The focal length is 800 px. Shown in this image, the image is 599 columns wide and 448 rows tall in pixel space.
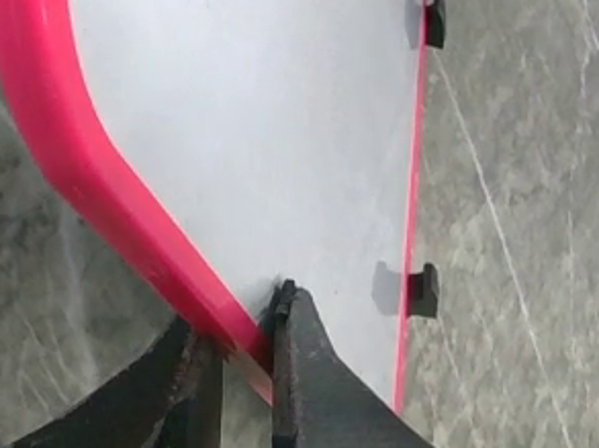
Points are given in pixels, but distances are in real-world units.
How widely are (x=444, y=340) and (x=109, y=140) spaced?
0.309 m

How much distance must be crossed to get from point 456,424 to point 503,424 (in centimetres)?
3.8

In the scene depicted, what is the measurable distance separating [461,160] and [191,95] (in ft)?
1.076

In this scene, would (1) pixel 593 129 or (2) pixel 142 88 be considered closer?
(2) pixel 142 88

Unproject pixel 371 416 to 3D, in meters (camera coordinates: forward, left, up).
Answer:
(0.088, -0.008, -0.021)

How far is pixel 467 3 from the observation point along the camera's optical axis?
0.488m

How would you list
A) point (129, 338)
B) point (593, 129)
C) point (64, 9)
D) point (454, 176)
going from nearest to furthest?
point (64, 9)
point (129, 338)
point (454, 176)
point (593, 129)

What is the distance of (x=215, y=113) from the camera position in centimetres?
13.4

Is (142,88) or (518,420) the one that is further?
(518,420)

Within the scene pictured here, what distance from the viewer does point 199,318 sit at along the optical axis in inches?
4.65

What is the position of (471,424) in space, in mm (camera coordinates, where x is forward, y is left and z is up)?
(383, -82, -95)

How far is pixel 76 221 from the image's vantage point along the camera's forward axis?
0.272 metres

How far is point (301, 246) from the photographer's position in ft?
0.565

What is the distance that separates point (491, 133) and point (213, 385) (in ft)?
1.294

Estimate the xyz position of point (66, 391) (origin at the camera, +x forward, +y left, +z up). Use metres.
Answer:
(0.253, 0.074, -0.053)

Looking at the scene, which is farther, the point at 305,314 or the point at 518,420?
the point at 518,420

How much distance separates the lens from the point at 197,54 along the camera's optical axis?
5.02 inches

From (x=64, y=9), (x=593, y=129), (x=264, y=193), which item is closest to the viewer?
(x=64, y=9)

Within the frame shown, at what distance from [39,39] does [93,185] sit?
0.019m

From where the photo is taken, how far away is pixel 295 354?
107 millimetres

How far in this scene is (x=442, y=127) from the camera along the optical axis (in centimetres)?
43.4

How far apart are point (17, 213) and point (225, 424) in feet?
0.634

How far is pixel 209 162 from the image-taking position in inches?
5.16
